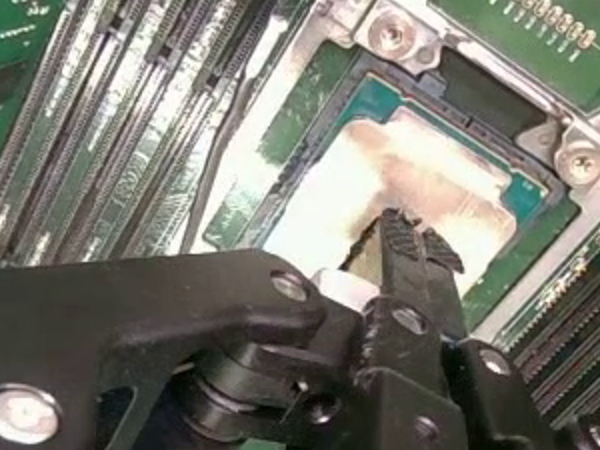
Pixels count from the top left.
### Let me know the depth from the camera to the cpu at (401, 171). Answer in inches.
Roughly 6.3 in.

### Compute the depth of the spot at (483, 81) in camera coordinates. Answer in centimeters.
Estimated at 15.7 cm.

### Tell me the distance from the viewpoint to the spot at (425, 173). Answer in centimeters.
The depth is 16.1 cm.

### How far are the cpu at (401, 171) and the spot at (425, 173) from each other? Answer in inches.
My estimate is 0.2 in.

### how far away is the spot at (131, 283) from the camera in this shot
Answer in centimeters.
It's roughly 9.7 cm from the lens.

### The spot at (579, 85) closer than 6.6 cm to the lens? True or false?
False

